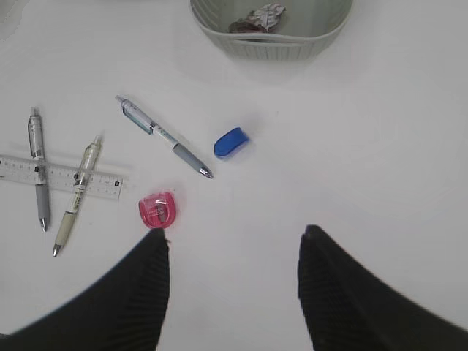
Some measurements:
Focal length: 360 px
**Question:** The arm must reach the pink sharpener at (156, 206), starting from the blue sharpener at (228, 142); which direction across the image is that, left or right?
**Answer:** Left

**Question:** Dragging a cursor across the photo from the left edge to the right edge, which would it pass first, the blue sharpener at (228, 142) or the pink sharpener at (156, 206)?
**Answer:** The pink sharpener

